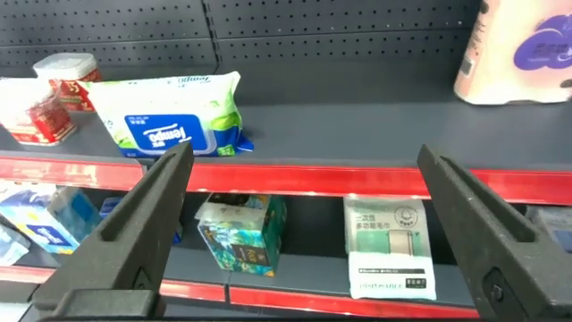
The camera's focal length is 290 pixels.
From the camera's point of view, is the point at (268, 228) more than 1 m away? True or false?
false
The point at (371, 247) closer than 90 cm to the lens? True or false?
true
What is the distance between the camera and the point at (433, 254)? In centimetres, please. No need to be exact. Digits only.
71
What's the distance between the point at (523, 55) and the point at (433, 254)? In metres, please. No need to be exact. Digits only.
0.49
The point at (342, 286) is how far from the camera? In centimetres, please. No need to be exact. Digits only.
68
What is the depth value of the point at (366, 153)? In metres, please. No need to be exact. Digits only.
0.38
